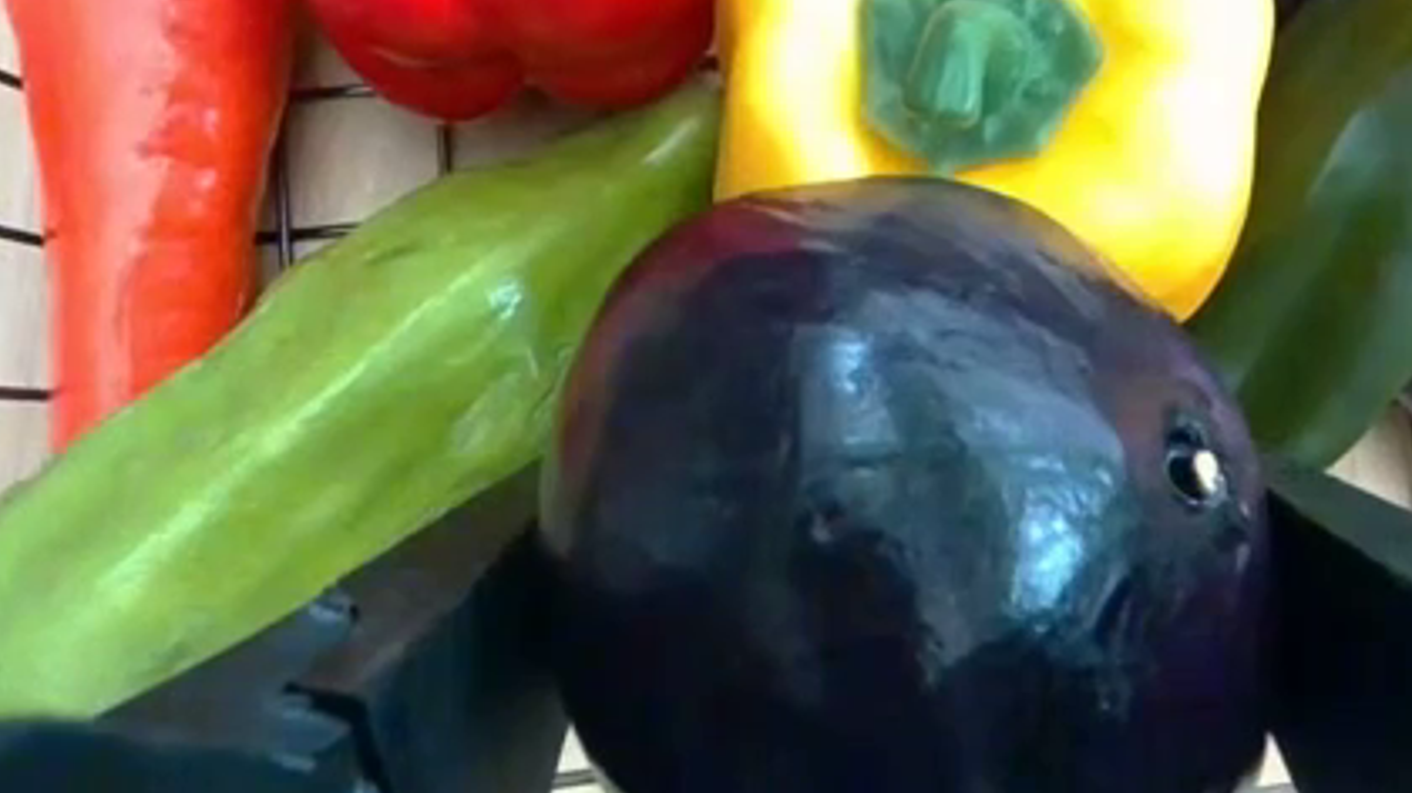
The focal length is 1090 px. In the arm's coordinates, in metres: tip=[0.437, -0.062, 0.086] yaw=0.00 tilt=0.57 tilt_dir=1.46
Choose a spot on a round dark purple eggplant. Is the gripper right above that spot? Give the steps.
Round dark purple eggplant: at (909, 569)
Where the gripper would land: (894, 523)
Offset right in the image ≈ -0.006 m
Offset up in the image ≈ -0.005 m
Image right, in the arm's axes = (cos(yaw), sin(yaw)) = (cos(0.00), sin(0.00)) = (1.000, 0.000)
Image up, in the arm's axes = (-sin(yaw), cos(yaw)) = (0.000, 1.000)
Move = offset right × image right + offset up × image up = -0.006 × (1.000, 0.000) + (-0.005) × (0.000, 1.000) = (-0.006, -0.005) m
New position = tip + move = (0.437, -0.062) + (-0.006, -0.005) = (0.431, -0.067) m
Length of the move = √((-0.006)² + (-0.005)²) = 0.008 m
Lined up (within 0.02 m)? 0.008 < 0.02, so yes
